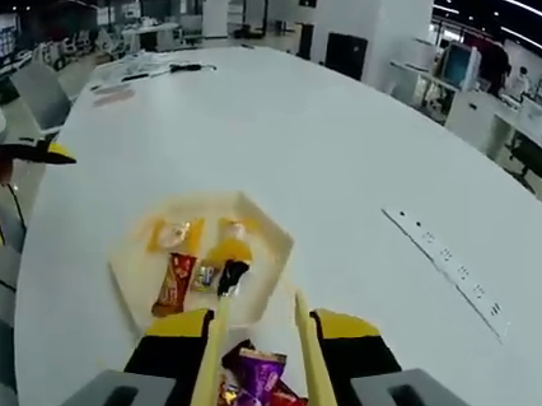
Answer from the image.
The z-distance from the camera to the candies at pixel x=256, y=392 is 18.3 cm.
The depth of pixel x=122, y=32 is 417.7 cm.
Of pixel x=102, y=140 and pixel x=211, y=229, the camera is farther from pixel x=102, y=140.
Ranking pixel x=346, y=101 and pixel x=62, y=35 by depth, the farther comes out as pixel x=62, y=35.
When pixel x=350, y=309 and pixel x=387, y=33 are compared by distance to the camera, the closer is pixel x=350, y=309.
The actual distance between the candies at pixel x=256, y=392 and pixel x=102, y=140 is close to 60.4 cm.
